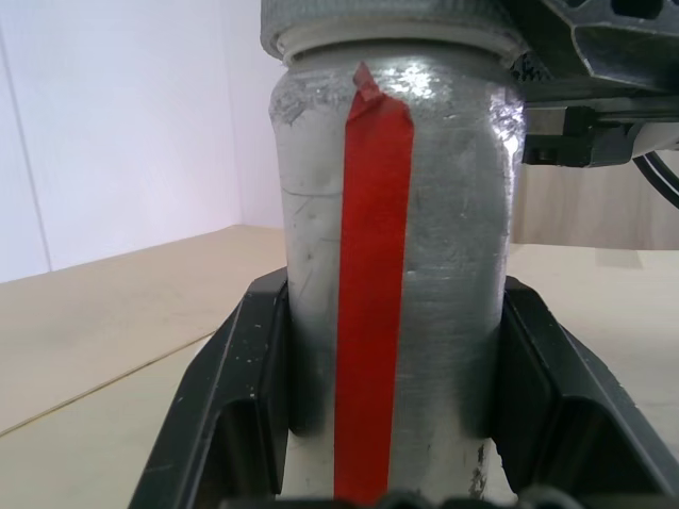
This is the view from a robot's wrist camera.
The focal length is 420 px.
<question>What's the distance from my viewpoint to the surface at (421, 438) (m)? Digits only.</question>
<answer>0.069</answer>
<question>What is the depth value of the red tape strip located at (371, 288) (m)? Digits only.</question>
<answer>0.062</answer>
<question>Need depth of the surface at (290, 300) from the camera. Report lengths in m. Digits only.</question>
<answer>0.075</answer>
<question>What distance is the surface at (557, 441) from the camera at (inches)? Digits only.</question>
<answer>2.4</answer>
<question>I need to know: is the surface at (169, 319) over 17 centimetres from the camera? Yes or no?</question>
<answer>Yes.</answer>
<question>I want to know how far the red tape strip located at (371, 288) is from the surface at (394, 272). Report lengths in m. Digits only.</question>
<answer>0.004</answer>
